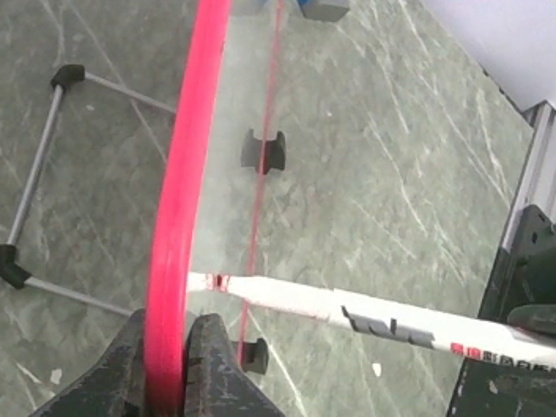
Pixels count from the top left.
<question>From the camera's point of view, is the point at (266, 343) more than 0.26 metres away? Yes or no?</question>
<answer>Yes</answer>
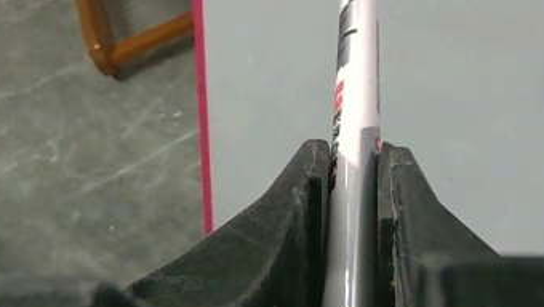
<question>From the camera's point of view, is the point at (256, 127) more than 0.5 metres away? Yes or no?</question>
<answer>No</answer>
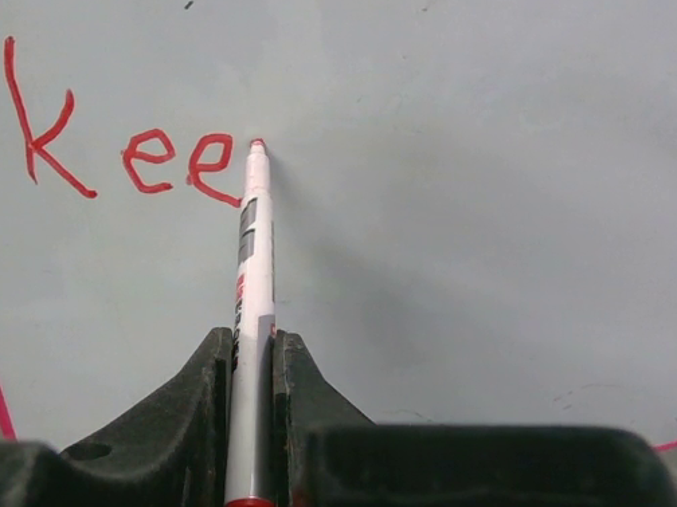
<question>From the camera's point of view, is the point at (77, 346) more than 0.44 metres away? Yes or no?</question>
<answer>No</answer>
